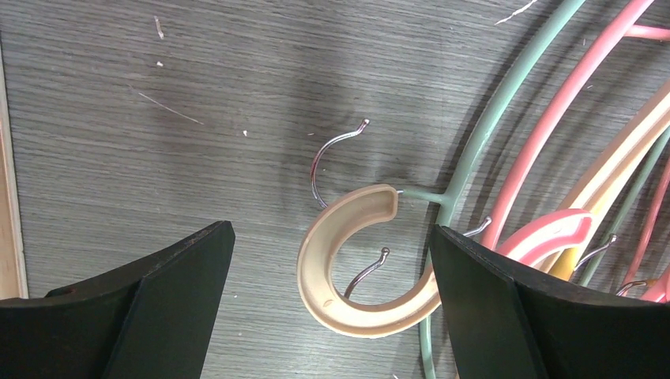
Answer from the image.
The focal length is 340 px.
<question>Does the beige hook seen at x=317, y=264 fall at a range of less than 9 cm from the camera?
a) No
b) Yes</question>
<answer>a</answer>
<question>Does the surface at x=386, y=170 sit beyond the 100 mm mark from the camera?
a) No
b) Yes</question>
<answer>b</answer>
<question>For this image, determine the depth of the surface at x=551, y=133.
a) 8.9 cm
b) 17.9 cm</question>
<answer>b</answer>
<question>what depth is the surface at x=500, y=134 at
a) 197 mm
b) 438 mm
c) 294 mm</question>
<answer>a</answer>
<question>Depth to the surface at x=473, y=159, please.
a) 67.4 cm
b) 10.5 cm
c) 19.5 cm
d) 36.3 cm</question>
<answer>c</answer>
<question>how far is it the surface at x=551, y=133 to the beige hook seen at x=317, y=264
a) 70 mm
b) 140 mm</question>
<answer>b</answer>
